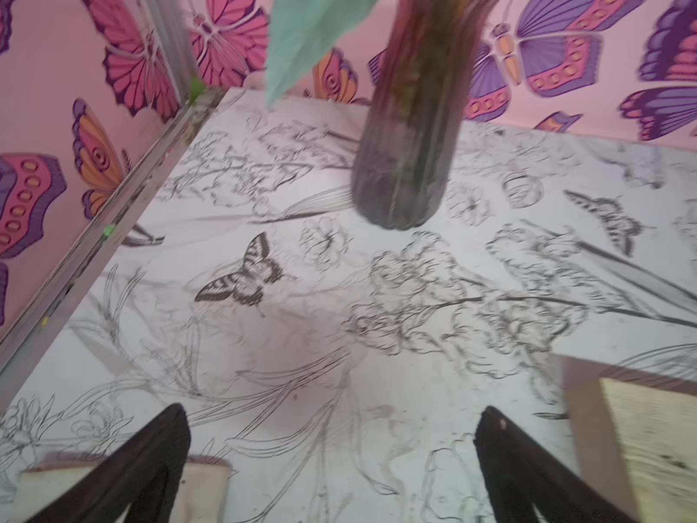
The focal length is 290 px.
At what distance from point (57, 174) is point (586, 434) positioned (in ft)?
1.721

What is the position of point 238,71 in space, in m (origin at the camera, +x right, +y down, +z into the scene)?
(-0.180, -0.290, 0.465)

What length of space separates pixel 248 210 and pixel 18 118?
0.219 m

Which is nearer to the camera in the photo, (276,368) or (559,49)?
(276,368)

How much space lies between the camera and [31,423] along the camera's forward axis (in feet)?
0.652

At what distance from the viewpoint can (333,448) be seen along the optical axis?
8.21 inches

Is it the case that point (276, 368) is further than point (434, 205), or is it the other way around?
point (434, 205)

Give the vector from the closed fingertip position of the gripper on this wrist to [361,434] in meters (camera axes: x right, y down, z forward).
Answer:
(0.014, 0.068, 0.119)

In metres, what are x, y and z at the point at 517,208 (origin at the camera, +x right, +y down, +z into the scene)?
(0.196, -0.059, 0.351)

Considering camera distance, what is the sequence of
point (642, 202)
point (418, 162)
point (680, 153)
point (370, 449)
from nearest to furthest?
point (370, 449)
point (418, 162)
point (642, 202)
point (680, 153)

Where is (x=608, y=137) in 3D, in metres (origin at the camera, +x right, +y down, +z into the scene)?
(0.403, -0.181, 0.474)

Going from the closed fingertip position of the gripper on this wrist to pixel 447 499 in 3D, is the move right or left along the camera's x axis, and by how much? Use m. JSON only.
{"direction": "right", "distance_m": 0.070}

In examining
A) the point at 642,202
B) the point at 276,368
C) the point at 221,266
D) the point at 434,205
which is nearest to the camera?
the point at 276,368

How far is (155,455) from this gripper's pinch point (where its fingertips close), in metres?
0.051

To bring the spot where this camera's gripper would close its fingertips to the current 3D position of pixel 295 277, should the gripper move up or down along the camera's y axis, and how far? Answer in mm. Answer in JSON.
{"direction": "up", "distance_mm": 34}

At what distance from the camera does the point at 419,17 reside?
0.190m

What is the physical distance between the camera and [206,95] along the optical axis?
47.0cm

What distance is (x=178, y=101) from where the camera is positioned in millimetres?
473

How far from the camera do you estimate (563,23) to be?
374mm

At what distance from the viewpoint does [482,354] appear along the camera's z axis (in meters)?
0.254

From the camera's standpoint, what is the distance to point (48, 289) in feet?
0.948

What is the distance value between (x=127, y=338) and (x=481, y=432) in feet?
0.868

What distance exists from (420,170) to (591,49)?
0.335 metres

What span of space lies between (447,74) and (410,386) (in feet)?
0.714

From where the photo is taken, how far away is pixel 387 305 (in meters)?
0.271

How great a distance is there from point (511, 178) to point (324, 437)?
35.4 cm

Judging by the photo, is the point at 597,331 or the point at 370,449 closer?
the point at 370,449
